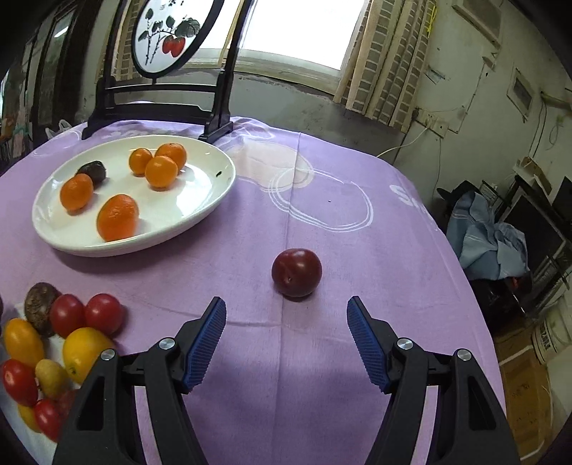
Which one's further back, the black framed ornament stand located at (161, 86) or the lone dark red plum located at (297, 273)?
the black framed ornament stand

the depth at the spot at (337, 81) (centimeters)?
approximately 76.2 cm

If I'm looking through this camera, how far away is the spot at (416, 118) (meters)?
approximately 0.789 m

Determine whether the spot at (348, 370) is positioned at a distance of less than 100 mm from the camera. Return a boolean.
false

